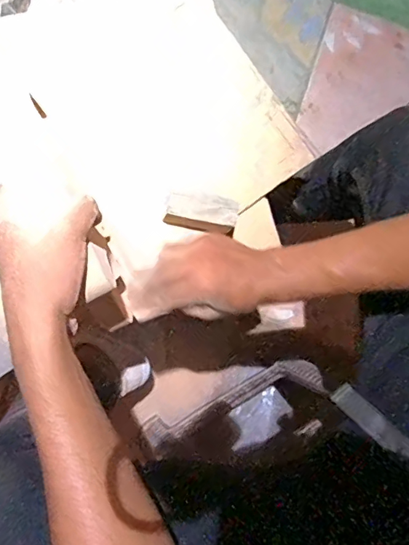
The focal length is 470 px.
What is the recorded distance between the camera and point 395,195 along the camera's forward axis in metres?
0.60

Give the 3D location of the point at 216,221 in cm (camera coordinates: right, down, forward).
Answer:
(0.8, -6.2, 58.8)

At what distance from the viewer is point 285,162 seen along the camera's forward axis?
655mm

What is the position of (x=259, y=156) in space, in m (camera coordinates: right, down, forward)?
(0.068, -0.157, 0.655)

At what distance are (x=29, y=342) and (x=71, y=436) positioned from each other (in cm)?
6.4

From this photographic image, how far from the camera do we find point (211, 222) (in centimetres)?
58.8

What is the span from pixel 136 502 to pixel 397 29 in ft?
3.98

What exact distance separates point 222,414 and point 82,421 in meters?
0.57

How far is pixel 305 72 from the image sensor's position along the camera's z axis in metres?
1.12

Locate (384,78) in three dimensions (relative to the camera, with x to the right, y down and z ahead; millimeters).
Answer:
(385, -433, 1118)

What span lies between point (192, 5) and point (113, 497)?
2.063ft

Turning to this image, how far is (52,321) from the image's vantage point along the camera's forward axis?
0.995 ft

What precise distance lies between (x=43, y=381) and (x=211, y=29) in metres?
0.55

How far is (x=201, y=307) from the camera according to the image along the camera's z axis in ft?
1.59

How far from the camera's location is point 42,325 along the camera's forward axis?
0.977 ft

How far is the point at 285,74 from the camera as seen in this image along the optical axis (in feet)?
3.65

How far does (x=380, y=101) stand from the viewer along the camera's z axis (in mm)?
1093
